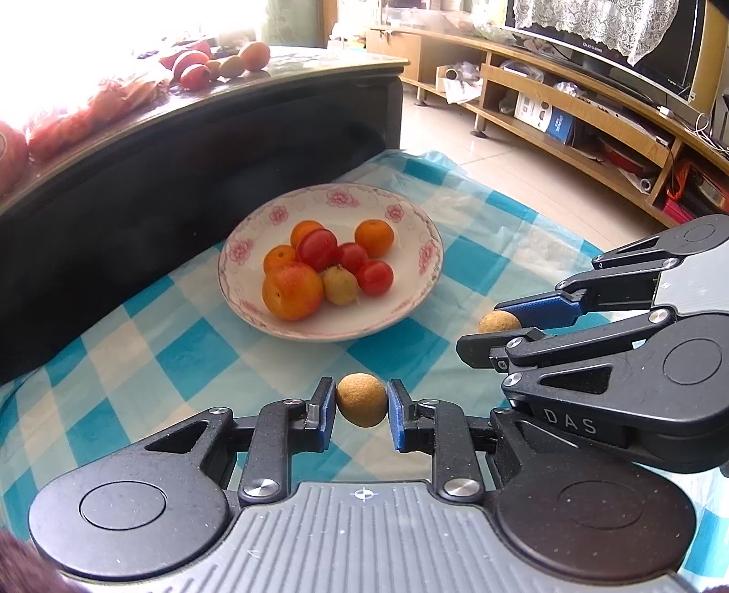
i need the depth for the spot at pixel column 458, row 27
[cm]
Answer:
101.8 centimetres.
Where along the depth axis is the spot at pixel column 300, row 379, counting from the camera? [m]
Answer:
0.234 metres.
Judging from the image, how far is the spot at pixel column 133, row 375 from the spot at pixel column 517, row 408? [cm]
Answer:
27.1 centimetres.
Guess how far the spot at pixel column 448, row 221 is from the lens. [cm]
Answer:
33.2 centimetres.
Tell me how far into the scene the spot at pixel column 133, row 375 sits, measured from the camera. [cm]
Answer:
22.9 centimetres.
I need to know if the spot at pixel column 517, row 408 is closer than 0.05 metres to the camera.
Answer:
No.
